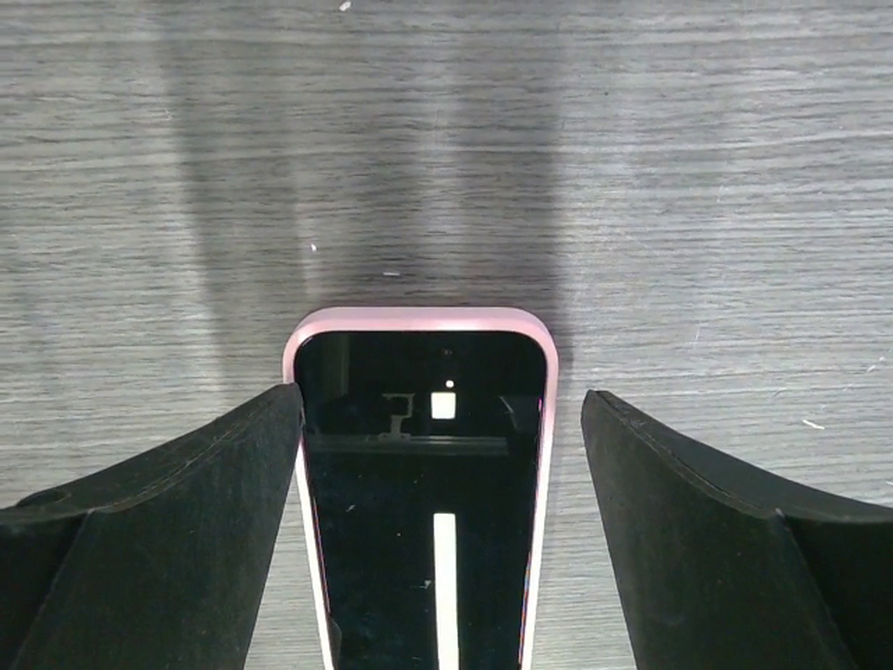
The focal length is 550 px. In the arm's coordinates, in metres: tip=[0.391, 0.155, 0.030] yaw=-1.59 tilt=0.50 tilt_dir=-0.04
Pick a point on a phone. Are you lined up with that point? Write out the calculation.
Phone: at (419, 489)
Where the gripper would land: (438, 389)
Error right in the picture ≈ -0.005 m
Error up in the picture ≈ -0.035 m
Picture right, in the arm's axes = (cos(yaw), sin(yaw)) = (cos(-1.59), sin(-1.59)) = (-0.019, -1.000)
Picture up, in the arm's axes = (-sin(yaw), cos(yaw)) = (1.000, -0.019)
Move = error right · picture right + error up · picture up = -0.005 · (-0.019, -1.000) + (-0.035) · (1.000, -0.019) = (-0.035, 0.006) m
Target = tip + move = (0.391, 0.155) + (-0.035, 0.006) = (0.356, 0.161) m
Length of the move = √((-0.035)² + 0.006²) = 0.036 m
Lined up (within 0.02 m)? 0.036 ≥ 0.02, so no
